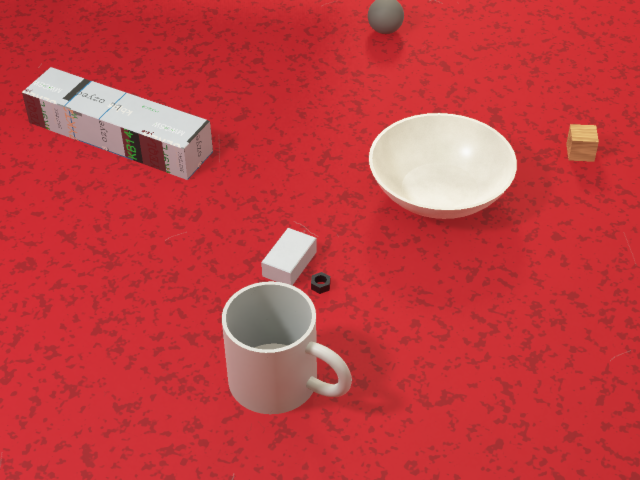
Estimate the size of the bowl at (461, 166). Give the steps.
Real span ≈ 13.2 cm
Opposite edges: (370, 166), (516, 166)
Apparent span = 516 − 370 = 146 px
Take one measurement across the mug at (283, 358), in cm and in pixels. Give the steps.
Real span ≈ 10.0 cm
Opposite edges: (261, 282), (297, 406)
Apparent span = √((297 − 261)² + (406 − 282)²) = 129 px
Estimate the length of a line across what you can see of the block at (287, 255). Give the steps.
Real span ≈ 3.3 cm
Opposite edges: (274, 245), (304, 268)
Apparent span = √((304 − 274)² + (268 − 245)²) = 38 px
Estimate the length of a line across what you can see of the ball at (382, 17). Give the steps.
Real span ≈ 3.8 cm
Opposite edges: (368, 17), (403, 17)
Apparent span = 403 − 368 = 35 px
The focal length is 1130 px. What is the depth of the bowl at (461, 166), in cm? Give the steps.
Depth = focal length × real span ÷ apparent span = 1130 × 13.2 ÷ 146 = 102.2 cm
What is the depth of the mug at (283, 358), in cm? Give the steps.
Depth = focal length × real span ÷ apparent span = 1130 × 10.0 ÷ 129 = 87.6 cm
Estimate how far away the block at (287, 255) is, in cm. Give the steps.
Depth = focal length × real span ÷ apparent span = 1130 × 3.3 ÷ 38 = 98.1 cm
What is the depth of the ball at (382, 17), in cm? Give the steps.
Depth = focal length × real span ÷ apparent span = 1130 × 3.8 ÷ 35 = 122.7 cm
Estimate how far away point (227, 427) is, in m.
0.868
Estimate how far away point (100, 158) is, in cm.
109.4
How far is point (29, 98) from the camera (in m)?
1.105
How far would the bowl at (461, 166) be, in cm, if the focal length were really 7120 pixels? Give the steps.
Depth = focal length × real span ÷ apparent span = 7120 × 13.2 ÷ 146 = 643.7 cm
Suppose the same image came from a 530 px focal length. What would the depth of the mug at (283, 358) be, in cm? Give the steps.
Depth = focal length × real span ÷ apparent span = 530 × 10.0 ÷ 129 = 41.1 cm
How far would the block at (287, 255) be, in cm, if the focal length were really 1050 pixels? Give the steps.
Depth = focal length × real span ÷ apparent span = 1050 × 3.3 ÷ 38 = 91.2 cm
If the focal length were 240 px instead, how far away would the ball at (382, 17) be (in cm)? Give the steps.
Depth = focal length × real span ÷ apparent span = 240 × 3.8 ÷ 35 = 26.1 cm
